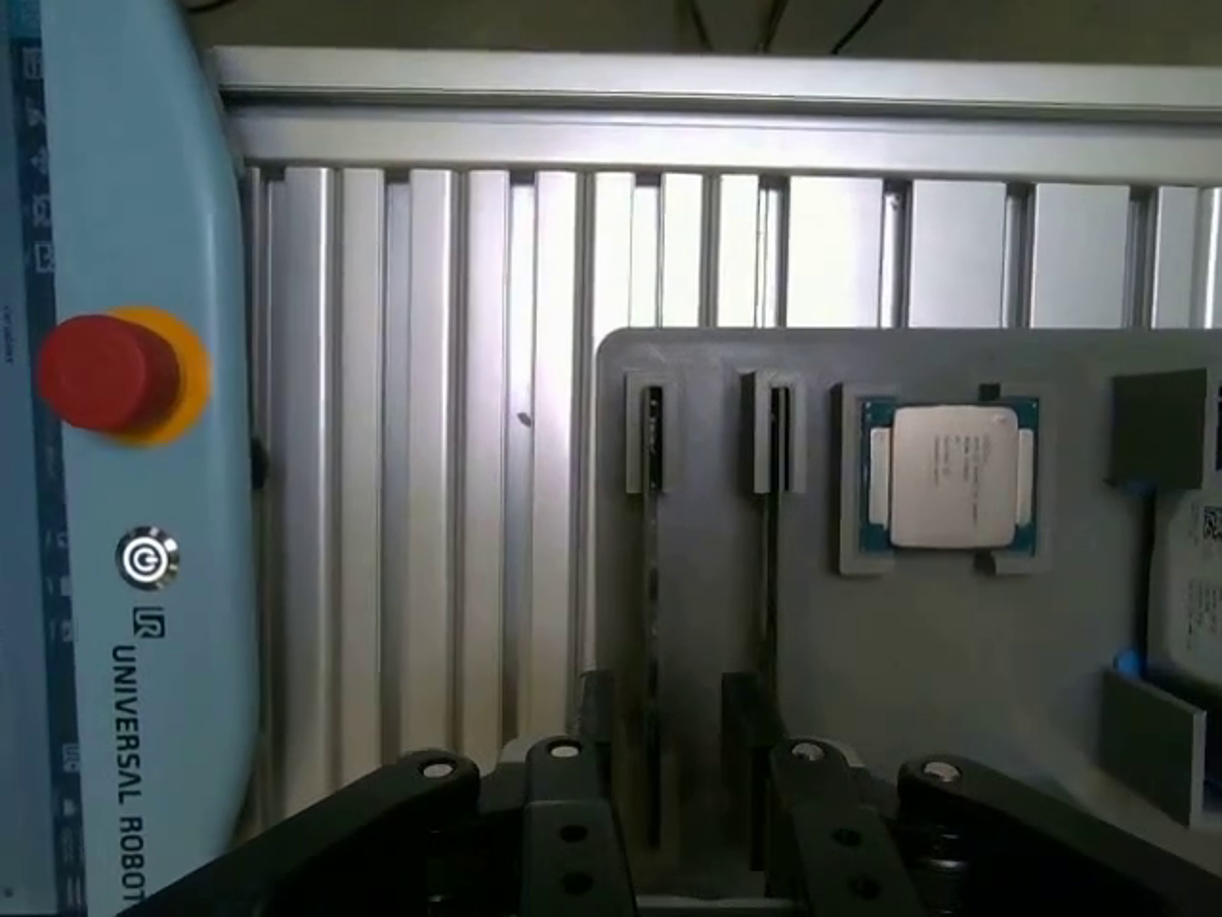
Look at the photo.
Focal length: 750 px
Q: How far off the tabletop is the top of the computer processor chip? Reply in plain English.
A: It reaches 1 inch.
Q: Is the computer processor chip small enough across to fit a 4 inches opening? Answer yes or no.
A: yes
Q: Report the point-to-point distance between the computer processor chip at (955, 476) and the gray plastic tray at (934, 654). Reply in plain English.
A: I'd say 2 inches.
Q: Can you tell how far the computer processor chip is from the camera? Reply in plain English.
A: I'd say 9 inches.
